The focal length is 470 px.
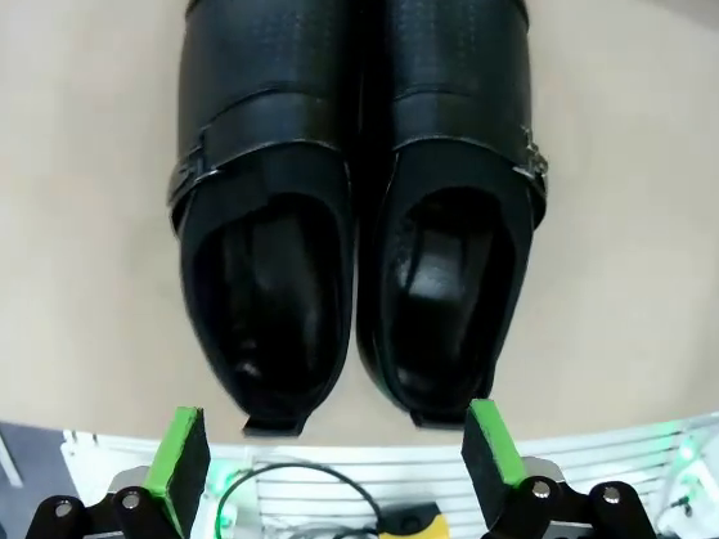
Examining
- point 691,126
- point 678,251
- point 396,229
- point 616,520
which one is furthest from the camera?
point 678,251

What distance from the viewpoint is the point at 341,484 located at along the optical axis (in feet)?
1.64

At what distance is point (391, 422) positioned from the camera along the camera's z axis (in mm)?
307

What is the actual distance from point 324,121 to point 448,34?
0.07 metres

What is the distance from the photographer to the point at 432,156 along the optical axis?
0.16 meters

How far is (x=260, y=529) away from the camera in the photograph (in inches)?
19.95

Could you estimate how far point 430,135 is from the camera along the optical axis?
6.25 inches

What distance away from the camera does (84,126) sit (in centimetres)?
22.6

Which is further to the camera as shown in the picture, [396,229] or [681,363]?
[681,363]

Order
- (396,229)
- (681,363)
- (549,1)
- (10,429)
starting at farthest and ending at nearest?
(10,429), (681,363), (549,1), (396,229)

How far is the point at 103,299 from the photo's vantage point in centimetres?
26.1

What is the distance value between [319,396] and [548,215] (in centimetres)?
17.4

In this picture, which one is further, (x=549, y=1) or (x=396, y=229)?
(x=549, y=1)

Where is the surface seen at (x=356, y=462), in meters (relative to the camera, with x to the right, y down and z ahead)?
(-0.002, 0.216, 0.493)

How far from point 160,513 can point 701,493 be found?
0.75m

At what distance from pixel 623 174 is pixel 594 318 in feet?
0.33

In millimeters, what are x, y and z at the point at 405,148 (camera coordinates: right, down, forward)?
(16, -42, 160)

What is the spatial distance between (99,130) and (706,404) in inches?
20.68

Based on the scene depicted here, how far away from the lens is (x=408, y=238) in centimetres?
18.0

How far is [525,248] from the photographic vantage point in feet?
0.60

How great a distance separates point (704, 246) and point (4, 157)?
48.4 cm

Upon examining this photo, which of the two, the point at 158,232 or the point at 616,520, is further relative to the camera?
the point at 158,232

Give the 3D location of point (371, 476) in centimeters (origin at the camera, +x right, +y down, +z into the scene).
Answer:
(1.5, 23.9, 50.3)
